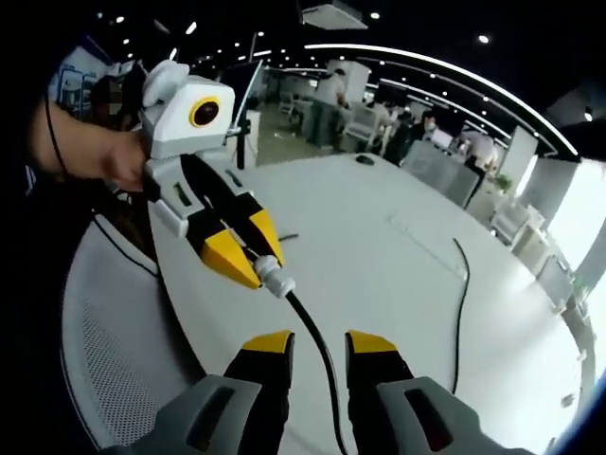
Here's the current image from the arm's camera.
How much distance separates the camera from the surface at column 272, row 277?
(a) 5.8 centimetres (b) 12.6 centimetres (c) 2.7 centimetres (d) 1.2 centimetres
(b)
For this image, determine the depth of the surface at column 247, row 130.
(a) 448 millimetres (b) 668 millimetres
(b)
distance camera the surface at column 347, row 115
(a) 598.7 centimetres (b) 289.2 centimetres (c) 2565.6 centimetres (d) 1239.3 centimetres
(b)
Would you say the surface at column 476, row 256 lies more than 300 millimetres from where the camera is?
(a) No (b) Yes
(b)
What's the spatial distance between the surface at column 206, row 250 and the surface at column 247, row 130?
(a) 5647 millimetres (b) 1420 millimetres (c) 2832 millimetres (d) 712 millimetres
(d)
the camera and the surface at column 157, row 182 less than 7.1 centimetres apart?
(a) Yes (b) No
(b)
